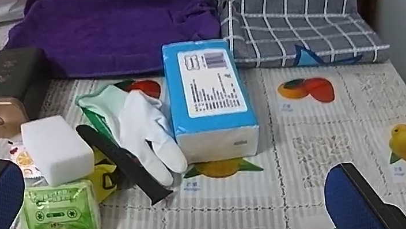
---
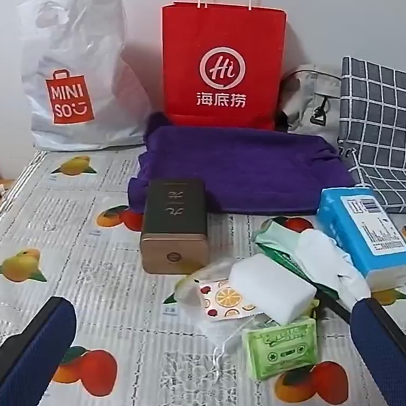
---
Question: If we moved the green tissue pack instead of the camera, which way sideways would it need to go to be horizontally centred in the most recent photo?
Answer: Left.

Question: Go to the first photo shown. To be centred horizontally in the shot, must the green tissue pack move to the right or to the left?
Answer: Right.

